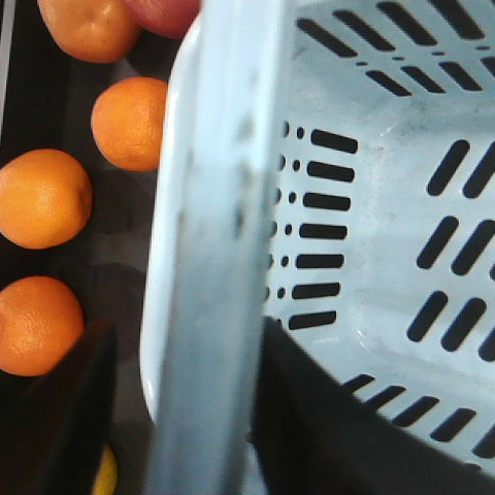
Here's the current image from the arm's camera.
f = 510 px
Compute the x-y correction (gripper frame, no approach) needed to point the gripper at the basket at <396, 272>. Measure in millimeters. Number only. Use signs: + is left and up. [-120, -56]
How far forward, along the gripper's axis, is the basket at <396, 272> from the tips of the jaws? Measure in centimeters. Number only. 15.2
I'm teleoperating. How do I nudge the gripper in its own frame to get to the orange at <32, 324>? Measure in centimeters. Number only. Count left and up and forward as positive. [+12.8, -17.5, +29.1]
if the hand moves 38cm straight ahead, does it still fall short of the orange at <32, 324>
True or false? False.
